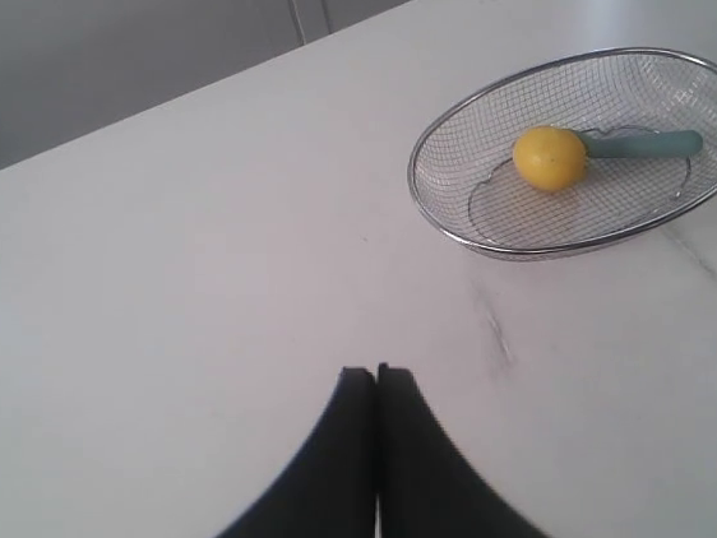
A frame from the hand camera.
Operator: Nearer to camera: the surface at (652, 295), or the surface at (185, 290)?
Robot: the surface at (652, 295)
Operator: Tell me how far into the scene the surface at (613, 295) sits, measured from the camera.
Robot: 20.3 in
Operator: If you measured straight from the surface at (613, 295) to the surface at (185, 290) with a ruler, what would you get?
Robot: 15.0 in
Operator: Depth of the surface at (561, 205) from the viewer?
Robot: 22.4 in
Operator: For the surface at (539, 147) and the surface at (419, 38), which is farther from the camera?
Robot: the surface at (419, 38)
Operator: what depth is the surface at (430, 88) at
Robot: 28.4 in
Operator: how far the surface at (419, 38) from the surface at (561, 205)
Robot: 13.3 in
